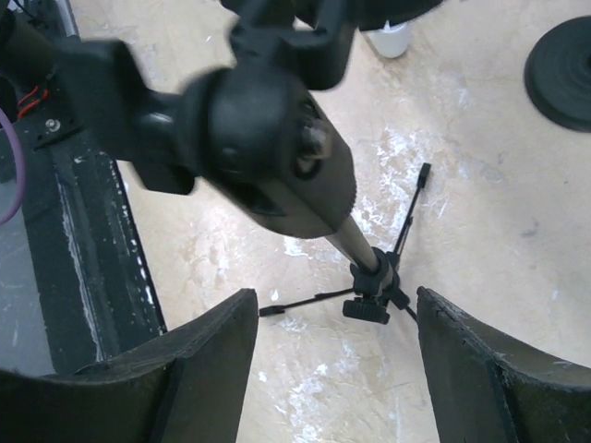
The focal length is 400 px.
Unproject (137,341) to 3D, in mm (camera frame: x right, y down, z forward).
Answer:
(-147, 113, 390)

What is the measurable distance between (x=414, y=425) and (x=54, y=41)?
0.57 meters

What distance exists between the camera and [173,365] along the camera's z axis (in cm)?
7.7

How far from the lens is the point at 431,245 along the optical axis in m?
0.34

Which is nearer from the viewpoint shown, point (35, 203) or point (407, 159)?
point (407, 159)

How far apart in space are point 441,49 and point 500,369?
38.3 cm

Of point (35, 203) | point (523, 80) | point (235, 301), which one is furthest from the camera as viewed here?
point (35, 203)

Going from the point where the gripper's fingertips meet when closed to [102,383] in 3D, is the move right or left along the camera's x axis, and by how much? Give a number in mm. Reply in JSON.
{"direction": "left", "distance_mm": 41}

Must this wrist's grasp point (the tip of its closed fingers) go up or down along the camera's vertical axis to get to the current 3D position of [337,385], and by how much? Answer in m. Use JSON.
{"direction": "down", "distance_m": 0.110}

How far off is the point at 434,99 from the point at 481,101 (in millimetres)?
43

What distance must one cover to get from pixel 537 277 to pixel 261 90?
1.083 feet

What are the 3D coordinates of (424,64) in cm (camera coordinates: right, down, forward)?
(12.6, -15.4, 38.1)

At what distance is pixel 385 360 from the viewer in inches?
12.90

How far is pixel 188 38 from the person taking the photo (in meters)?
0.47

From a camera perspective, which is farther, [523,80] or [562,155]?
[523,80]

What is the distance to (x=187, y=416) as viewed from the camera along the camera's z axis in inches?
3.18

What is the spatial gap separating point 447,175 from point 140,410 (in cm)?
33.6

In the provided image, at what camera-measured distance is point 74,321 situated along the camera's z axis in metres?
0.41

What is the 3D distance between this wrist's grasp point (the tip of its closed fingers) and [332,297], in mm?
209

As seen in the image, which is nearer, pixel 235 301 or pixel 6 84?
pixel 235 301

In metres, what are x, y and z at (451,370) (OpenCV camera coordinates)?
(0.039, 0.037, 0.095)

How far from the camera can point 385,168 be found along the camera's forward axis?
36.7cm

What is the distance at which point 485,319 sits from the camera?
12.31 inches

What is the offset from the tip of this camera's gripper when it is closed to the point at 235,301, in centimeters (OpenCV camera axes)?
(-3.4, -0.3, -2.0)

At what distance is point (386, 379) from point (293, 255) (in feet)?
0.44

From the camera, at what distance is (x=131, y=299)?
404 millimetres

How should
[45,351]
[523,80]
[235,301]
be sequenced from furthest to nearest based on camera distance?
[45,351]
[523,80]
[235,301]
